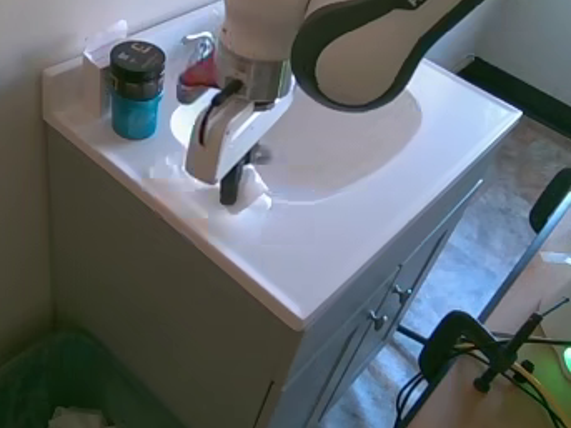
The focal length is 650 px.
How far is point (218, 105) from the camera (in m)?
0.628
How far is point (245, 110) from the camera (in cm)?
66.4
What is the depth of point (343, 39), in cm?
51.9
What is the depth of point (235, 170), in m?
0.744
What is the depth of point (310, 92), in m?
0.564
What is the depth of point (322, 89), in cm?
54.4
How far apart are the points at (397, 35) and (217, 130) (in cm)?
19.7
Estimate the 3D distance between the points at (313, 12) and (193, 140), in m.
0.173
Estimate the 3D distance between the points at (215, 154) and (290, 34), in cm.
13.6
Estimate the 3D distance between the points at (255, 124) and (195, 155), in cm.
9.1
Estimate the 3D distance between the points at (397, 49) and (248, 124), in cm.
21.3
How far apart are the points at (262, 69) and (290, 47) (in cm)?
3.4
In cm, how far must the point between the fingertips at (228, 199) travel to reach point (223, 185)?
3.4
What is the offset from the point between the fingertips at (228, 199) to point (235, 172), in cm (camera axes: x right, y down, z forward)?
0.6, -3.3, -5.6
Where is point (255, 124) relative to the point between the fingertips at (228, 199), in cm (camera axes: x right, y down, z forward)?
2.6, -8.6, -9.2
